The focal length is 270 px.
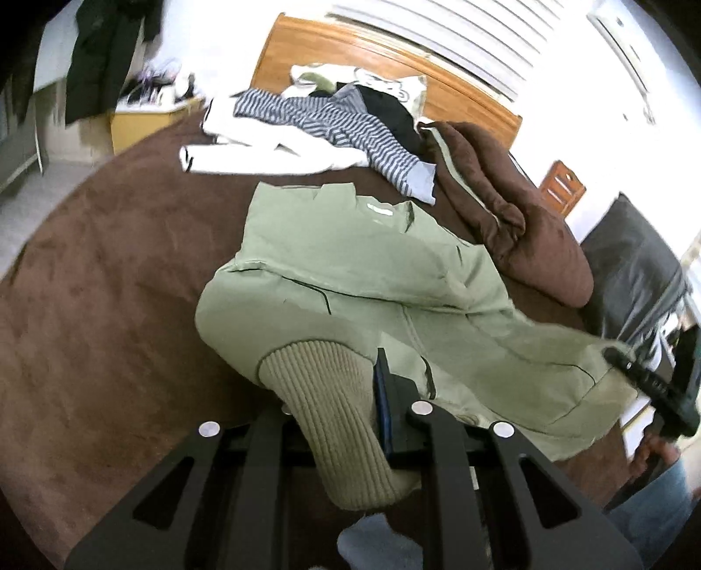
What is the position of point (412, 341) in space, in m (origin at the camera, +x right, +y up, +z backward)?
(0.088, -0.075, -0.376)

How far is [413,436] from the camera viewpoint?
0.070m

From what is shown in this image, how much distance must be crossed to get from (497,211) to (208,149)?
755mm

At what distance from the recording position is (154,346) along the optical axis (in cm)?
23.2

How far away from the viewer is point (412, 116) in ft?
3.536

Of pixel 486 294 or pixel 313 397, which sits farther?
pixel 486 294

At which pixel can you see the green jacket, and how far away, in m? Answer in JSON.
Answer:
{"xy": [351, 272], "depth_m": 0.415}

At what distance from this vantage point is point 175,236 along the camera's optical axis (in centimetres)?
33.4

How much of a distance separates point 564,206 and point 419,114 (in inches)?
56.11

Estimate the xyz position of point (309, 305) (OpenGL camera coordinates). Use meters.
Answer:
(-0.056, -0.021, -0.347)

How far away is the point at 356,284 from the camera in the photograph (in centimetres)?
40.1

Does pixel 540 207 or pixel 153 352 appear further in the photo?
pixel 540 207

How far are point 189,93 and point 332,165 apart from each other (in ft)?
3.890

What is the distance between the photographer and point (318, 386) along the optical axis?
0.267 feet

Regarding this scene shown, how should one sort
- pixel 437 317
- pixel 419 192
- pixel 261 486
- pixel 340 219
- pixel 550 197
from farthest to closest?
pixel 550 197
pixel 419 192
pixel 340 219
pixel 437 317
pixel 261 486

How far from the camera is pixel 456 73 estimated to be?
3.381 feet

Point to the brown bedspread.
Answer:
(110,285)

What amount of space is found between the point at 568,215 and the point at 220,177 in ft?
7.758

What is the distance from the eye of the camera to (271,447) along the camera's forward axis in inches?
2.42
